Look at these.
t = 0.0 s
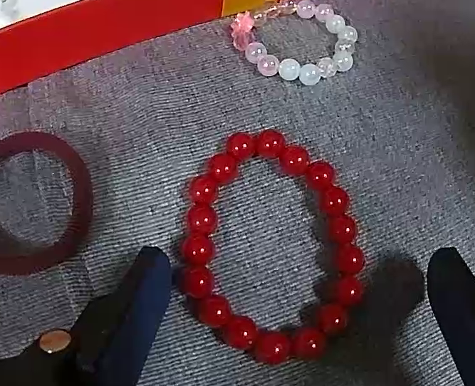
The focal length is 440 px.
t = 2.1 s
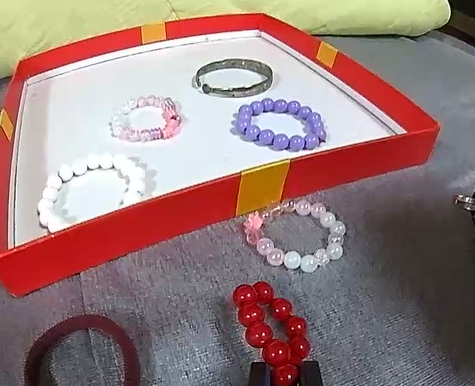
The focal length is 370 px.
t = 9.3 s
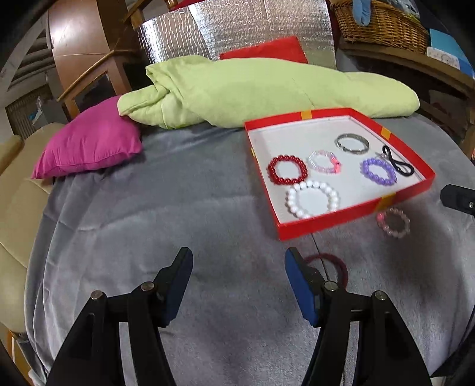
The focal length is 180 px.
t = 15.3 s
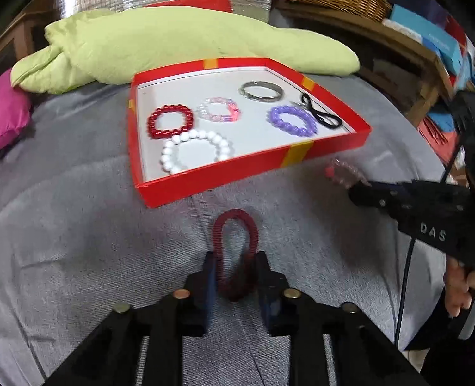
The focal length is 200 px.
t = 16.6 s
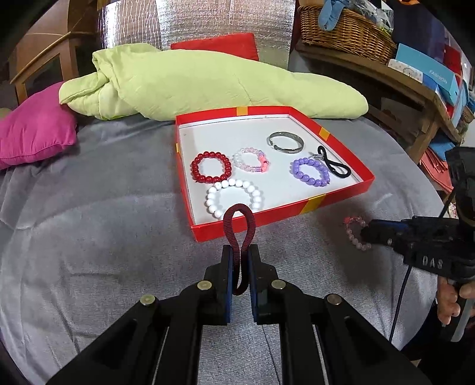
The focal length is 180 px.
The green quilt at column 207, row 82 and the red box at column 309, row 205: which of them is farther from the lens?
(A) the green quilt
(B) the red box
A
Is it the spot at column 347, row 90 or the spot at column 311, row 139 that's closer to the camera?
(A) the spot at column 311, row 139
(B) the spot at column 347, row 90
A
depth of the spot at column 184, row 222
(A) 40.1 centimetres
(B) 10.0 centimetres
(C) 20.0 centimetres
C
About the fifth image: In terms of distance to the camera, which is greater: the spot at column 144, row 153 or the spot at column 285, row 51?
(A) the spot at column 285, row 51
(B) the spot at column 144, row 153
A
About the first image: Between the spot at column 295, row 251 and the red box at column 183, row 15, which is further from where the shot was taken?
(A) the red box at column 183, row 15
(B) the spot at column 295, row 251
A
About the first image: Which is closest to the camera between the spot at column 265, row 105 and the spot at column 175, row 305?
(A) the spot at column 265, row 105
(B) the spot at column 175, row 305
B
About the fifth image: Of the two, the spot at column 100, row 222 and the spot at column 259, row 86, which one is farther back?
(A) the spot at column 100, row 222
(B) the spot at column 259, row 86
B
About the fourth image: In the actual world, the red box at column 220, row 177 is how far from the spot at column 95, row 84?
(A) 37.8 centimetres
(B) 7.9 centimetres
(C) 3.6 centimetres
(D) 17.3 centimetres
A
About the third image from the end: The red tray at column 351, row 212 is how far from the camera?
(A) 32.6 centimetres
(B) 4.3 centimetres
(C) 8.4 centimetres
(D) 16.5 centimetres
D
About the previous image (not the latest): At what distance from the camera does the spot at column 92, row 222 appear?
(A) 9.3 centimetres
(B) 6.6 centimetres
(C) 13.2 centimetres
C
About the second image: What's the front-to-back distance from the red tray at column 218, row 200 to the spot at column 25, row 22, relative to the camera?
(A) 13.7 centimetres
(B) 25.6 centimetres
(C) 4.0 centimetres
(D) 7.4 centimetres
A
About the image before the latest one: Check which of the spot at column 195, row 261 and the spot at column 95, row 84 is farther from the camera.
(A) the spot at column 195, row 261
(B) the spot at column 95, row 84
B
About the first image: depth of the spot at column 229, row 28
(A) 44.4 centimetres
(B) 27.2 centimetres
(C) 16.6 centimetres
C
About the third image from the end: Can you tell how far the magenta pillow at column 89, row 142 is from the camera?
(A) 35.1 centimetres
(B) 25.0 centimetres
A
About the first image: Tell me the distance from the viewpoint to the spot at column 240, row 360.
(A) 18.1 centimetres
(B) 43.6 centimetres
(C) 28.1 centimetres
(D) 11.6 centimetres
D
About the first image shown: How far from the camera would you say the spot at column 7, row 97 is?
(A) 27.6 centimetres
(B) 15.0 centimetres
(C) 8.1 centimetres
B
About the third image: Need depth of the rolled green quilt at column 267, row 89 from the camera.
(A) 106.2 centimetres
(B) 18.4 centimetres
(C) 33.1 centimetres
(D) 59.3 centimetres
C
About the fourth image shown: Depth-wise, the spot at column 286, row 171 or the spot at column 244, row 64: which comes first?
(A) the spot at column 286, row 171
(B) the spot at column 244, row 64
A
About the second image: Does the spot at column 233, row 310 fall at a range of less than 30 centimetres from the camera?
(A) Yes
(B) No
A
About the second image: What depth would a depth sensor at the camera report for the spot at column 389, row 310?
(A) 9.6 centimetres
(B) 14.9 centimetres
B
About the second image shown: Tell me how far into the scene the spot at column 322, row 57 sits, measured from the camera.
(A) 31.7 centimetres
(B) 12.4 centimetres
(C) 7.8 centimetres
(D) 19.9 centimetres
A
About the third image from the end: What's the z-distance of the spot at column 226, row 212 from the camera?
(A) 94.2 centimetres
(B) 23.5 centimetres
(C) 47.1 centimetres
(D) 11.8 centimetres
B
